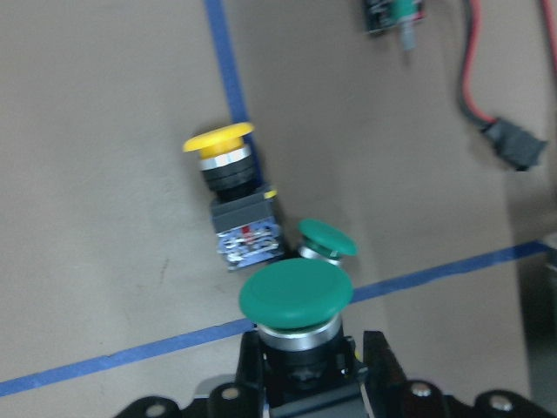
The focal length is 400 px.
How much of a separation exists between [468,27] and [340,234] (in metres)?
0.15

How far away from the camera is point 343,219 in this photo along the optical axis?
0.27 meters

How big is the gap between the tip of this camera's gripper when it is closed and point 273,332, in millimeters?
32

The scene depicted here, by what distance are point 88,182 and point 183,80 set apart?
0.280 ft

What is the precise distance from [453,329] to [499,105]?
0.511ft

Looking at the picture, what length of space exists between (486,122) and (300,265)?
0.17m

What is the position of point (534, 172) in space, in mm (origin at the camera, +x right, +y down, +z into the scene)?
(171, -25, 271)

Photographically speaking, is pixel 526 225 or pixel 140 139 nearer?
pixel 140 139

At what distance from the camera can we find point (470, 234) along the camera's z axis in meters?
0.28

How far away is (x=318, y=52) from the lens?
245 mm

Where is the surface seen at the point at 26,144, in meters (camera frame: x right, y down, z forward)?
(-0.152, -0.039, 0.241)

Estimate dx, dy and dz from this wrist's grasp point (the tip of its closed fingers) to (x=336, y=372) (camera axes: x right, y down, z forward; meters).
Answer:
(0.007, 0.000, -0.018)

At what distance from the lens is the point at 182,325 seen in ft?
0.88

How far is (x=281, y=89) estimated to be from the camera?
247mm

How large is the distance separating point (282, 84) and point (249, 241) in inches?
3.86

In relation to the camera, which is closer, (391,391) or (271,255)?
(391,391)

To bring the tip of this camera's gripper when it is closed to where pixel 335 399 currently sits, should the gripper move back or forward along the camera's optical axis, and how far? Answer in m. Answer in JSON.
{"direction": "back", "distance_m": 0.025}

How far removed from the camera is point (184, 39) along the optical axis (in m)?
0.24

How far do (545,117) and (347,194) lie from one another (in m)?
0.14

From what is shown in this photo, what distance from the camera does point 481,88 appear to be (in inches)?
10.13

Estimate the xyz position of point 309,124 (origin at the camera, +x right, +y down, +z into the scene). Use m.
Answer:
(0.018, -0.054, 0.253)

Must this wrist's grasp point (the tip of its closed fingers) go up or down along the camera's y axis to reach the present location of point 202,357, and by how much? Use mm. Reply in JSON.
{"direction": "down", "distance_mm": 43}

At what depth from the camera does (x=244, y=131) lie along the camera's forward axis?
0.23m

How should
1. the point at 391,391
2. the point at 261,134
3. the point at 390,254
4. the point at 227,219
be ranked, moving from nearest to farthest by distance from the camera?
1. the point at 391,391
2. the point at 227,219
3. the point at 261,134
4. the point at 390,254

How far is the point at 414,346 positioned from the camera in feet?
0.94

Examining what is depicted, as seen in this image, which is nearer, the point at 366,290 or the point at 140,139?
the point at 140,139

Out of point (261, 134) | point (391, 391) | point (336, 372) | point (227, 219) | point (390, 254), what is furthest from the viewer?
point (390, 254)
